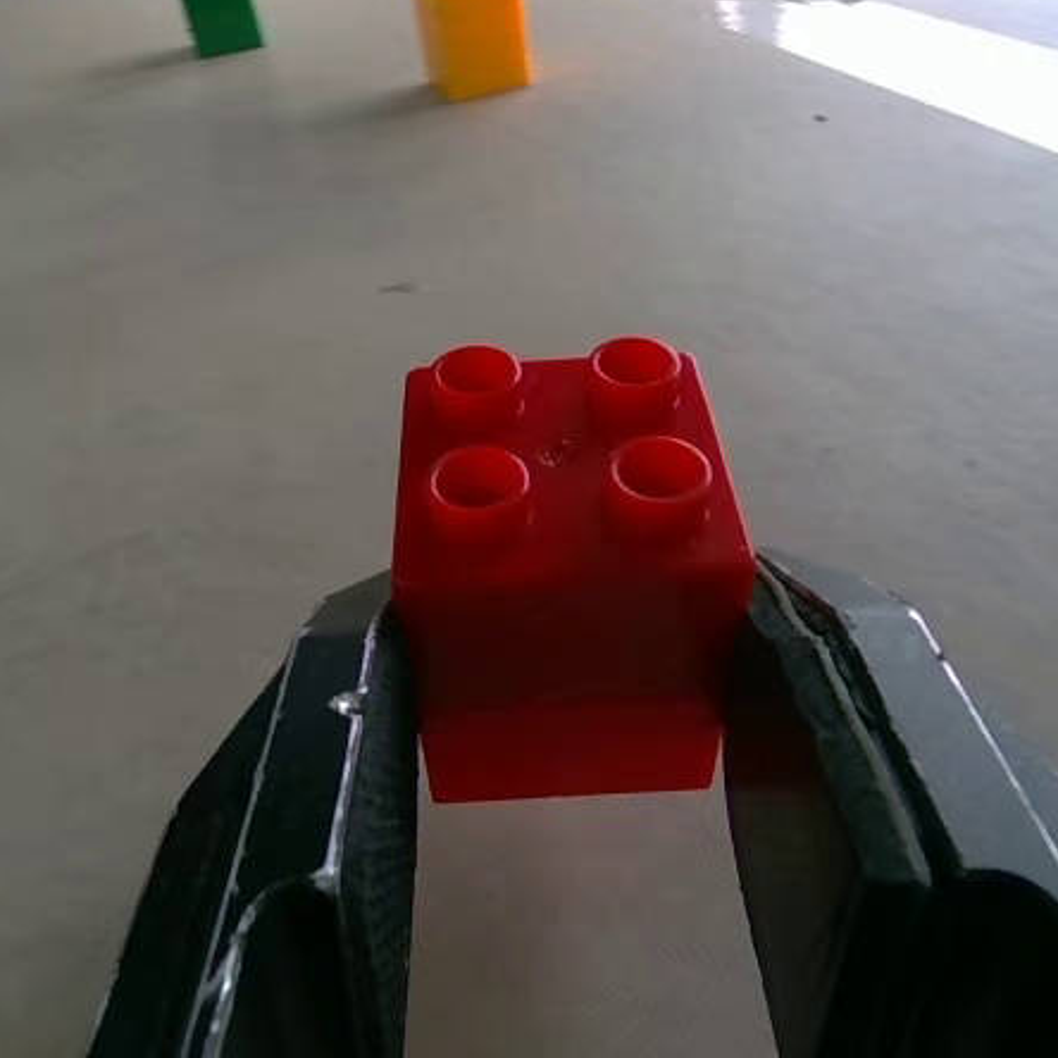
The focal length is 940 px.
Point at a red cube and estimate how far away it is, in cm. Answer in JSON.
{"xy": [570, 544], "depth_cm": 8.0}
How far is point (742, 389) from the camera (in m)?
0.174
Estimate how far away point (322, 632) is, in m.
0.079
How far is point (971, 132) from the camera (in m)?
0.245
